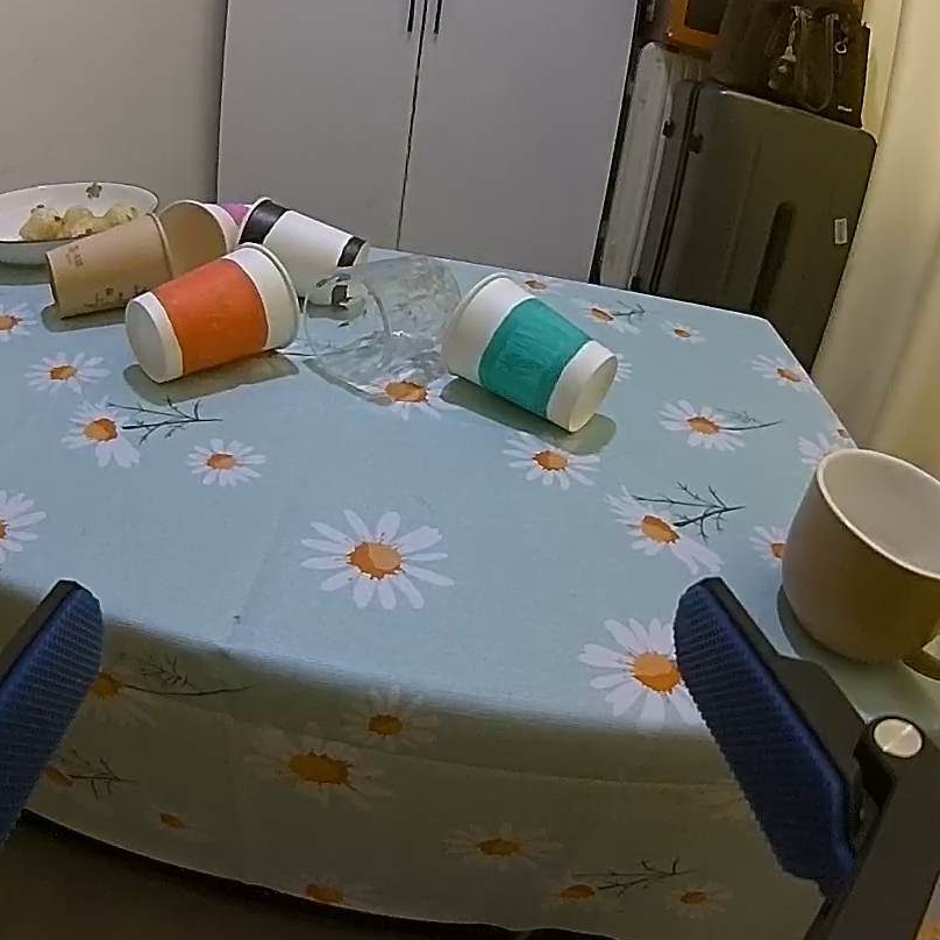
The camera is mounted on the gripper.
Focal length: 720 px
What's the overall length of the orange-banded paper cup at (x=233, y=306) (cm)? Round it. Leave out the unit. 11
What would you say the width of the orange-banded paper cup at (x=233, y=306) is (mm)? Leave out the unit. 61
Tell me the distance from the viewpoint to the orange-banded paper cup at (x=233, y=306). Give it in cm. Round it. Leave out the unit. 42
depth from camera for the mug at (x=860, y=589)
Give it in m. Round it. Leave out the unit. 0.24
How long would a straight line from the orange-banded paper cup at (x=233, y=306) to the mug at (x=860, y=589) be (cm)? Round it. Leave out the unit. 37
